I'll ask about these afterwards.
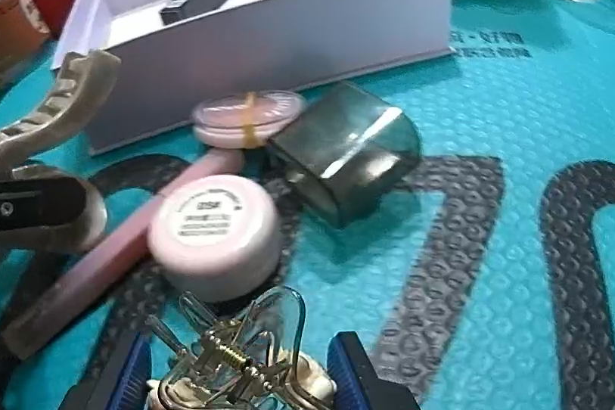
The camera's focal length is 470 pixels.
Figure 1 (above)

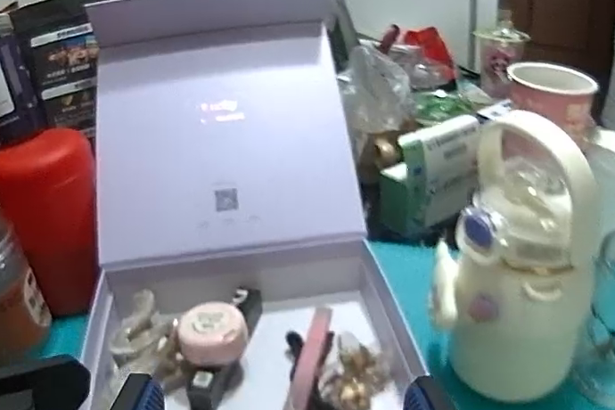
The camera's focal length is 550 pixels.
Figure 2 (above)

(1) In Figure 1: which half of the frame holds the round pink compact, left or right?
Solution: left
